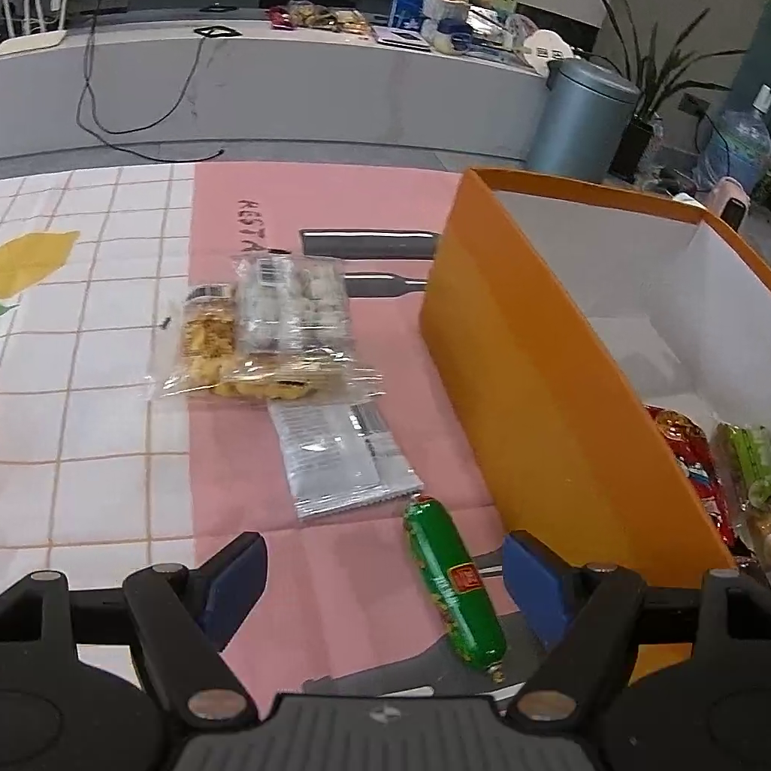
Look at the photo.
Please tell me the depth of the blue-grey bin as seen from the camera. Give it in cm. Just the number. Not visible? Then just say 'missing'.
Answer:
131.3
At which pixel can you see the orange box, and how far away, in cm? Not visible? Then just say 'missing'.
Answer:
540,388, 23.3 cm
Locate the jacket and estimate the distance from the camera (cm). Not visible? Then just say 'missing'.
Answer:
missing
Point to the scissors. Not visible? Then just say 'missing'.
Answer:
missing
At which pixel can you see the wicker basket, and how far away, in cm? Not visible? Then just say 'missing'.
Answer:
missing
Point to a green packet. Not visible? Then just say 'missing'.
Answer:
753,464
